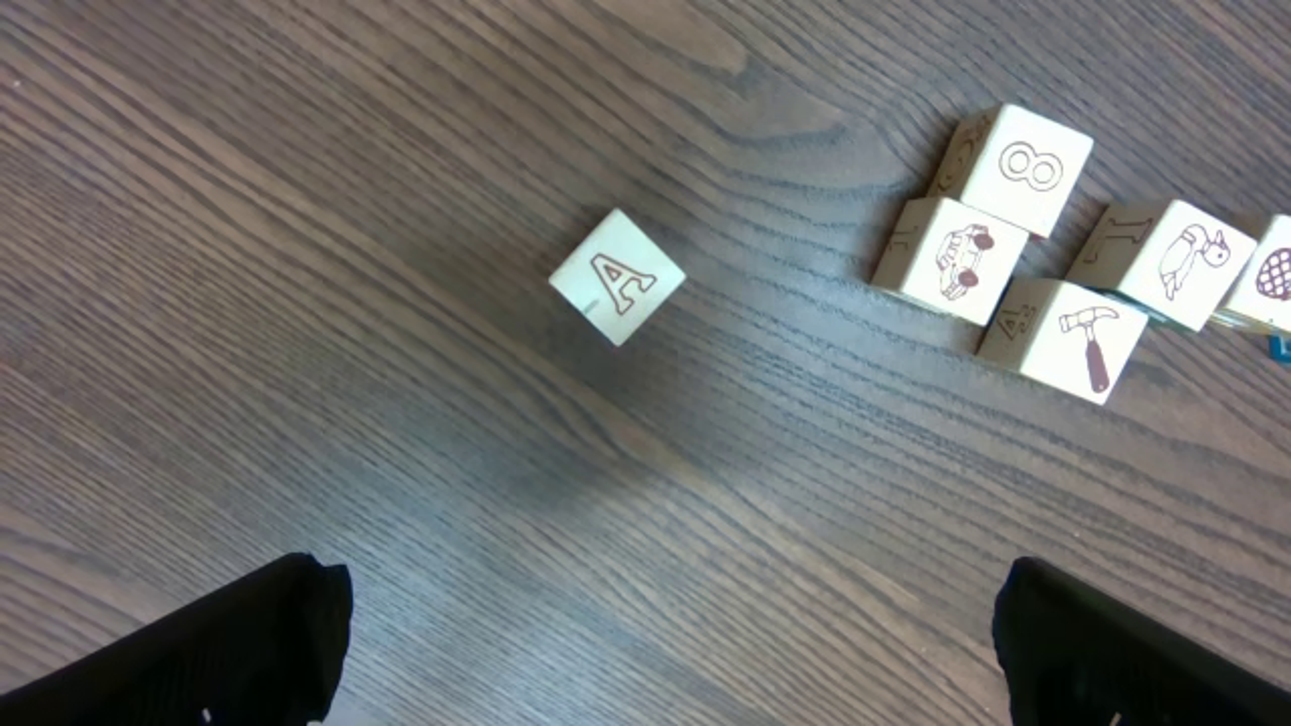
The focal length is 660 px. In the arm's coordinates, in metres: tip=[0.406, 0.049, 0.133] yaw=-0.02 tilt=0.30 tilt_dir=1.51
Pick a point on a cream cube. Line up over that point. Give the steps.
Cream cube: pixel (616, 279)
Where the gripper would land: (640, 400)
Error right in the picture ≈ -0.007 m
Error up in the picture ≈ 0.044 m
Picture right, in the arm's axes = (cos(yaw), sin(yaw)) = (cos(-0.02), sin(-0.02)) = (1.000, -0.020)
Picture up, in the arm's axes = (-sin(yaw), cos(yaw)) = (0.020, 1.000)
Move = error right × picture right + error up × picture up = -0.007 × (1.000, -0.020) + 0.044 × (0.020, 1.000) = (-0.006, 0.044) m
New position = tip + move = (0.406, 0.049) + (-0.006, 0.044) = (0.400, 0.093) m
Distance to move = √((-0.006)² + 0.044²) = 0.044 m
Lined up before the move (within 0.02 m)? 0.044 ≥ 0.02, so no
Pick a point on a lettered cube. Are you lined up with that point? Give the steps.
Lettered cube: pixel (1162, 255)
Where the gripper would land: (640, 400)
Error right in the picture ≈ 0.155 m
Error up in the picture ≈ 0.052 m
Picture right, in the arm's axes = (cos(yaw), sin(yaw)) = (cos(-0.02), sin(-0.02)) = (1.000, -0.020)
Picture up, in the arm's axes = (-sin(yaw), cos(yaw)) = (0.020, 1.000)
Move = error right × picture right + error up × picture up = 0.155 × (1.000, -0.020) + 0.052 × (0.020, 1.000) = (0.156, 0.049) m
New position = tip + move = (0.406, 0.049) + (0.156, 0.049) = (0.562, 0.098) m
Distance to move = √(0.156² + 0.049²) = 0.164 m
Lined up (within 0.02 m)? 0.164 ≥ 0.02, so no
